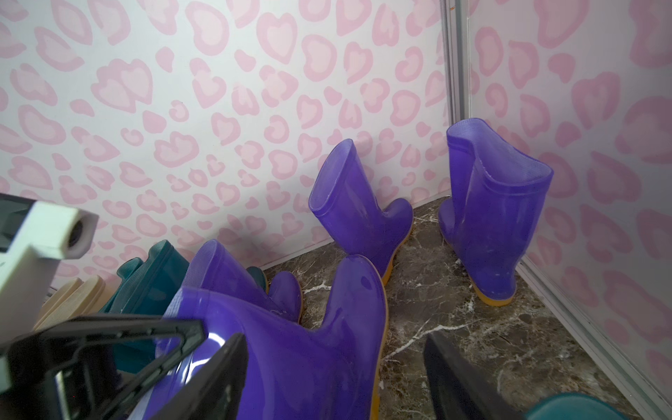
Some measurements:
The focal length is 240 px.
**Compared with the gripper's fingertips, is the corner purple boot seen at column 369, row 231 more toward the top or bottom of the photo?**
Top.

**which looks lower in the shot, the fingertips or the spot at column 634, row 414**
The spot at column 634, row 414.

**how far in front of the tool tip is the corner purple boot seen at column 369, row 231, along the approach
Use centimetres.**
Approximately 32.5 cm.

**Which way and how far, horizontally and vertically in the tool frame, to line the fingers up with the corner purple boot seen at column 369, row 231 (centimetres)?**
6.7 cm to the right, 14.6 cm down.

